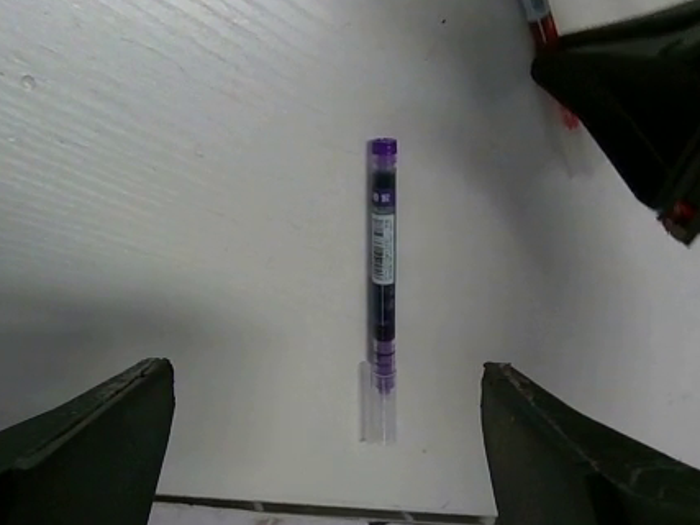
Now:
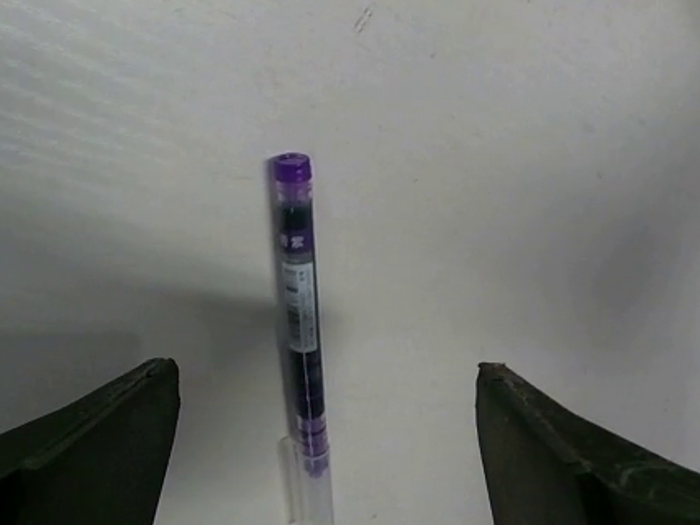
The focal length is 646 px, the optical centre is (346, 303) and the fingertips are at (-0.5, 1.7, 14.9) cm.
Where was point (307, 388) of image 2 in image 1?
[382, 314]
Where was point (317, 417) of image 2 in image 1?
[388, 341]
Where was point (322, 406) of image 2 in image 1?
[392, 332]
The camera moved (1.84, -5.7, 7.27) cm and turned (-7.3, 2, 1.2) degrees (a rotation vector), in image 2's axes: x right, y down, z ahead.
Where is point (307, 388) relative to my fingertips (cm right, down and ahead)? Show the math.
In image 1: (382, 314)
Lens distortion: small
With the camera's turn undone = (382, 314) rotated by (7.3, -2, -1.2) degrees = (359, 231)
Disparity in y = 231 - 388 = -157 px
Pixels from centre = 231 - 303 = -72 px
Depth = (focal length * move down - pixels from centre * move ahead) / disparity = (646 * (-5.7) - (-72) * 7.27) / (-157) = (-3682.2 - (-523.44)) / (-157) = -3158.76 / (-157) = 20.1 cm
Right of the camera = (x - centre x) * depth / focal length = (307 - 346) * 20.1 / 646 = -1.2 cm
Down from the camera = (y - centre y) * depth / focal length = (388 - 303) * 20.1 / 646 = 2.6 cm
From the fingertips = (right, down, depth) - fingertips = (-1.2, 2.6, 20.1) - (-0.5, 1.7, 14.9) = (-0.7, 0.9, 5.2) cm
Between the fingers? no
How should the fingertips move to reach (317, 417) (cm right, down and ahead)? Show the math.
In image 1: (388, 341)
Lens distortion: small
With the camera's turn undone = (388, 341) rotated by (7.3, -2, -1.2) degrees = (365, 258)
Disparity in y = 258 - 417 = -159 px
Pixels from centre = 258 - 303 = -45 px
Depth = (focal length * move down - pixels from centre * move ahead) / disparity = (646 * (-5.7) - (-45) * 7.27) / (-159) = (-3682.2 - (-327.15)) / (-159) = -3355.05 / (-159) = 21.1 cm
Right of the camera = (x - centre x) * depth / focal length = (317 - 346) * 21.1 / 646 = -0.9 cm
Down from the camera = (y - centre y) * depth / focal length = (417 - 303) * 21.1 / 646 = 3.7 cm
From the fingertips = (right, down, depth) - fingertips = (-0.9, 3.7, 21.1) - (-0.5, 1.7, 14.9) = (-0.4, 2.0, 6.2) cm
Between the fingers? no
